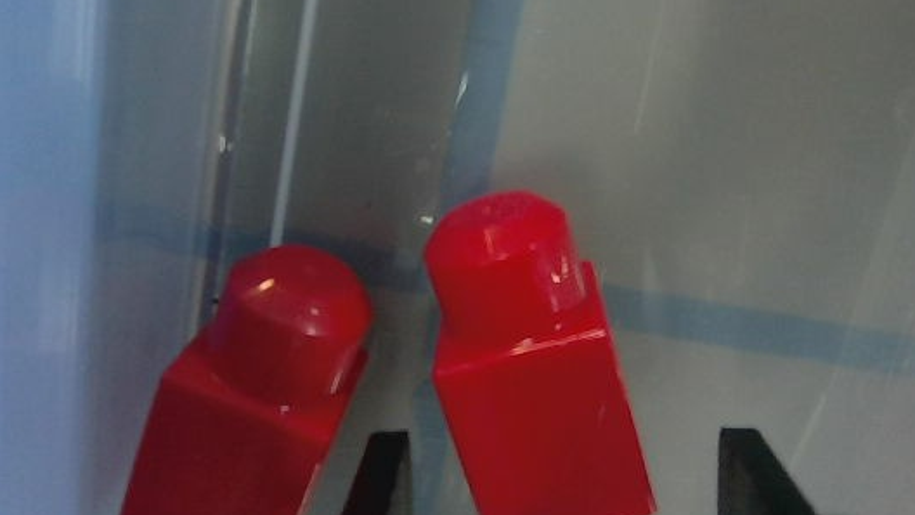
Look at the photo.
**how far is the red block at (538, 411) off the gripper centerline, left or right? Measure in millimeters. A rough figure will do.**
left 6 mm

